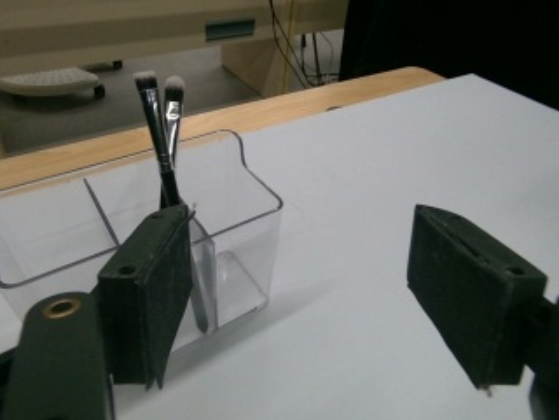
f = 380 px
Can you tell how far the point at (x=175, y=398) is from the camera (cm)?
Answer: 20.0 cm.
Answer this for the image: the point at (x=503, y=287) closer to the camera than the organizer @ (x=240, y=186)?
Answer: Yes.
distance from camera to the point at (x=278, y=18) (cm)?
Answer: Roughly 153.6 cm from the viewpoint.
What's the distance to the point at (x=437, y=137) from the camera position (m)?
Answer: Roughly 0.445 m from the viewpoint.
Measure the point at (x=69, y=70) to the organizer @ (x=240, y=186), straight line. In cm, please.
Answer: Roughly 178.8 cm.
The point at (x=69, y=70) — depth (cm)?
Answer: Its depth is about 163.2 cm.
